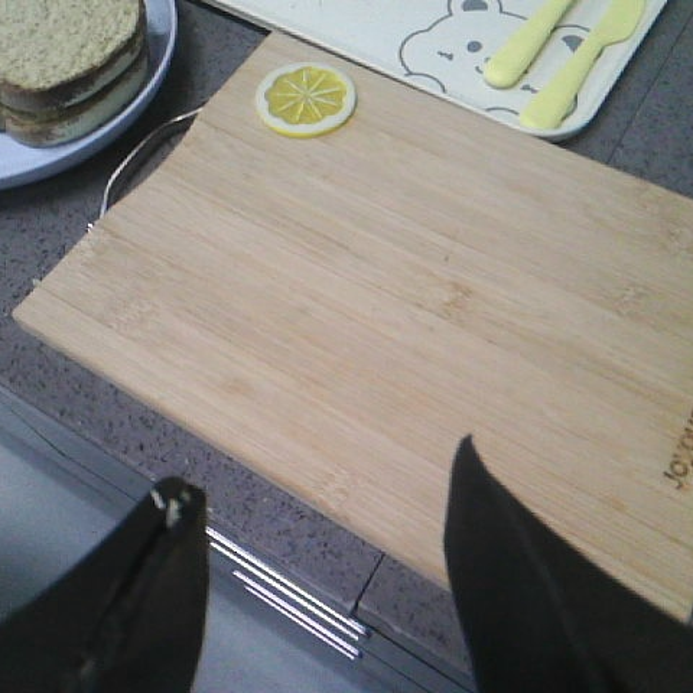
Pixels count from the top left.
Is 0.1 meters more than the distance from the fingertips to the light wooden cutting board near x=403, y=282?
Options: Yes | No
No
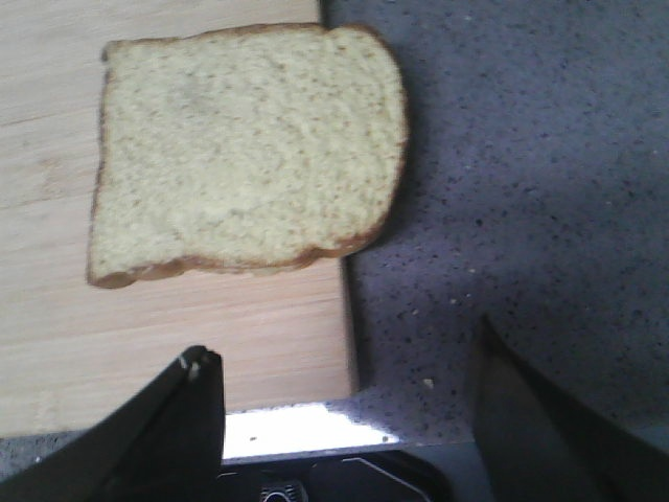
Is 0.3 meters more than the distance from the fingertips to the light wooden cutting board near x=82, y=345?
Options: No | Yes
Yes
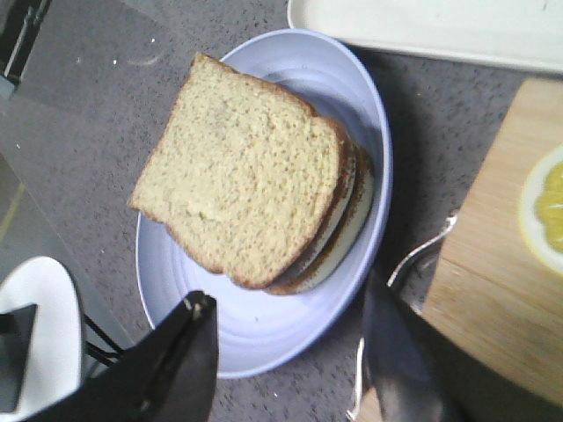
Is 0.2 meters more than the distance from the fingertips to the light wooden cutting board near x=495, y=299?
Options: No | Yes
Yes
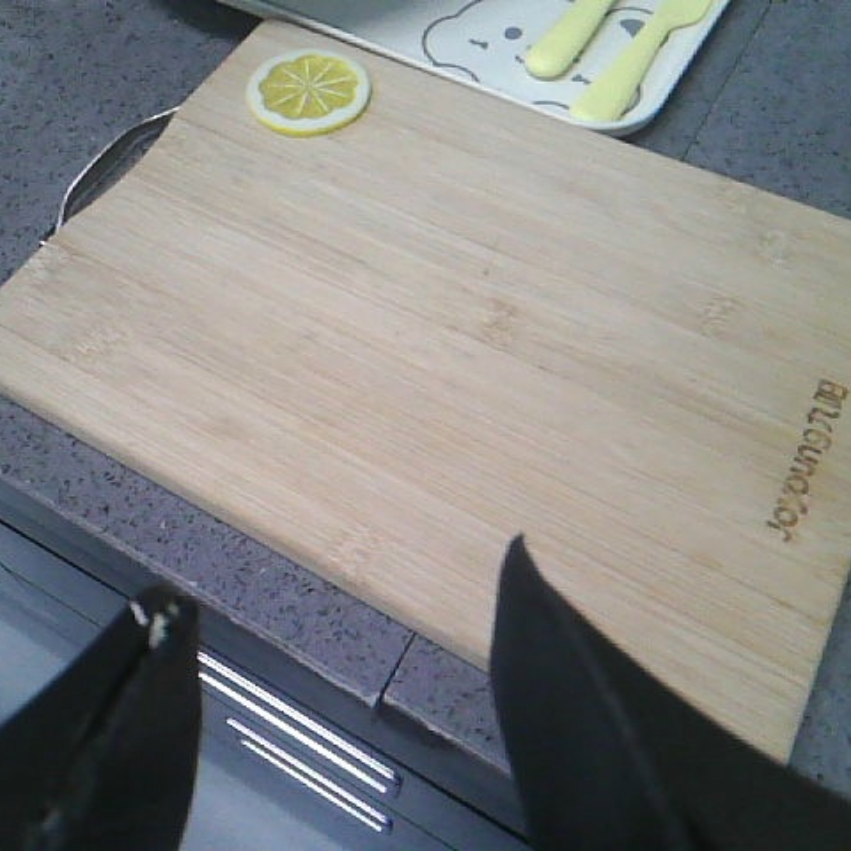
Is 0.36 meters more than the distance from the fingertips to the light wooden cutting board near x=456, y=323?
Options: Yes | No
Yes
